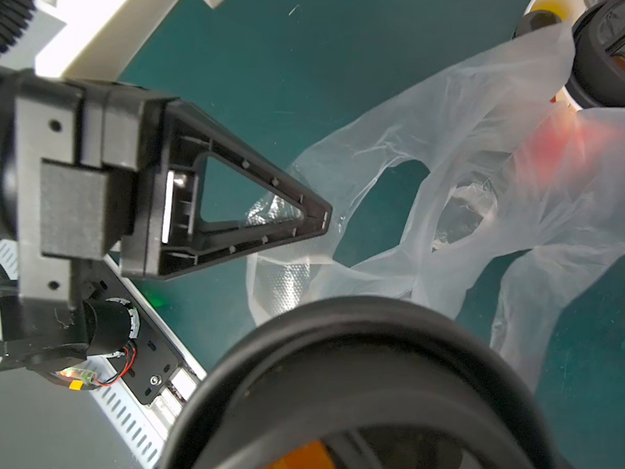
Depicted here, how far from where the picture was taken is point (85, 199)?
127mm

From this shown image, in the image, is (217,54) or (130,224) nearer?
(130,224)

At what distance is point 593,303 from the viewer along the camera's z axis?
33.5cm

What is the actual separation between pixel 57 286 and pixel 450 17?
1.660 feet

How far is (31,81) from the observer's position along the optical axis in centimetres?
12.4

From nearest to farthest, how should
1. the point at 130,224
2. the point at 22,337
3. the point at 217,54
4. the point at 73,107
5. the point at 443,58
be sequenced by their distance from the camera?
the point at 73,107, the point at 130,224, the point at 22,337, the point at 443,58, the point at 217,54

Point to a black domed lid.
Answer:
(359, 410)

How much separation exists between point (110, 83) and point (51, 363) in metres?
0.343

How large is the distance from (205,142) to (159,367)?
39.2 cm

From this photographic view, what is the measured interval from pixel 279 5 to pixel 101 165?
1.656 feet

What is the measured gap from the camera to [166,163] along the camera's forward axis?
0.451 ft

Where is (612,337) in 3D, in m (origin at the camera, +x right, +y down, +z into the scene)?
(0.312, 0.100, 0.323)

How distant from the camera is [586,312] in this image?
33.5 cm

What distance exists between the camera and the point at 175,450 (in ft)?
0.248

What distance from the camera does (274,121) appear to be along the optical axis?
500mm

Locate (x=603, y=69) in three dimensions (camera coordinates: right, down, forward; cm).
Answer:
(19.2, -10.1, 21.5)

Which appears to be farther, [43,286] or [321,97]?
[321,97]

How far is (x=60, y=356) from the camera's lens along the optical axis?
0.373 meters
